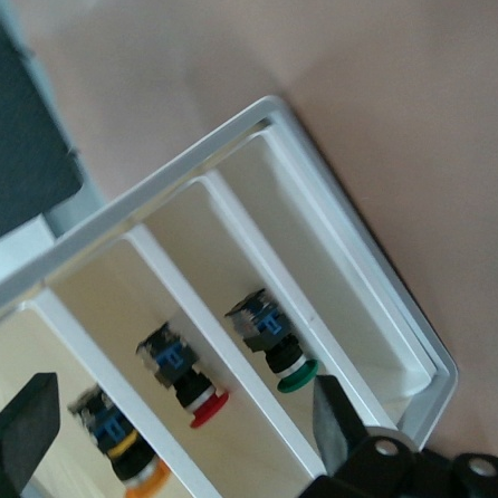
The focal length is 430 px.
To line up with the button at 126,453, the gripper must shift left.
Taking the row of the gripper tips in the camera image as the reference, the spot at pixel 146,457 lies below it.
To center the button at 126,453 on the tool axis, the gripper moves 46 millimeters to the left and 89 millimeters down.
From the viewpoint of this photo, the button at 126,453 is 278 millimeters away.
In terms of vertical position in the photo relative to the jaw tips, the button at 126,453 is further down.
